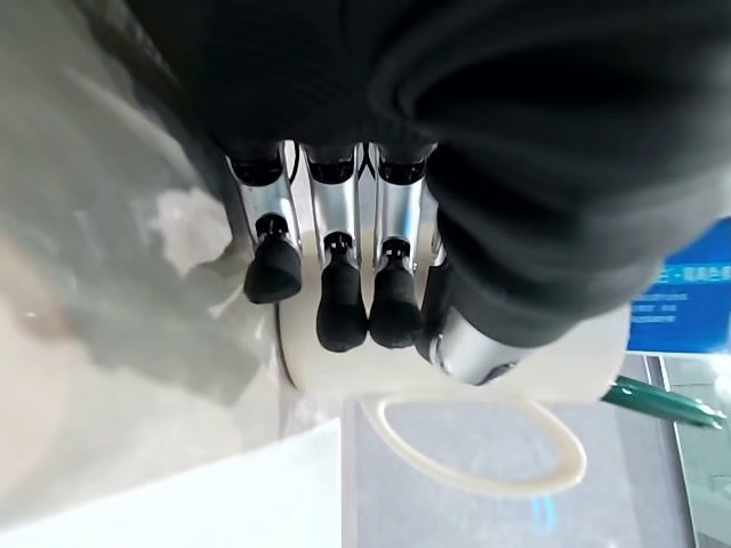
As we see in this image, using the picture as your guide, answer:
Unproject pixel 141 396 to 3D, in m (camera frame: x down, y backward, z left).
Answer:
(0.026, -0.090, 0.059)

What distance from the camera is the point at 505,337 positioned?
0.288 ft

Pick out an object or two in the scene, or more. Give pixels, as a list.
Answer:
- brush (663,401)
- cup (331,375)

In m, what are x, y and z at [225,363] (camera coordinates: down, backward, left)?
(0.025, -0.132, 0.055)

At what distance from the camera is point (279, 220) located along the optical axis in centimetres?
13.0

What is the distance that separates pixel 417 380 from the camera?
0.179 meters

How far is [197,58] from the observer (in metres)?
0.065

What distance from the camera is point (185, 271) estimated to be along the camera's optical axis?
10.6 cm

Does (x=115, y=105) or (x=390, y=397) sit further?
(x=390, y=397)

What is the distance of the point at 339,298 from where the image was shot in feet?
0.447

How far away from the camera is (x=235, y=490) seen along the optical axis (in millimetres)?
139

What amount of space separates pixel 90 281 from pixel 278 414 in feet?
0.413

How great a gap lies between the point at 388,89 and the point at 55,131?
2.45 inches

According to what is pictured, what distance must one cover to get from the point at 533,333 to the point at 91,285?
3.82 inches

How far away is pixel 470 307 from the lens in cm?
8.7

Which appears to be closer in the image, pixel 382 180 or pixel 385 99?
pixel 385 99

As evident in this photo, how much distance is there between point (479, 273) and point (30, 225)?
0.269ft
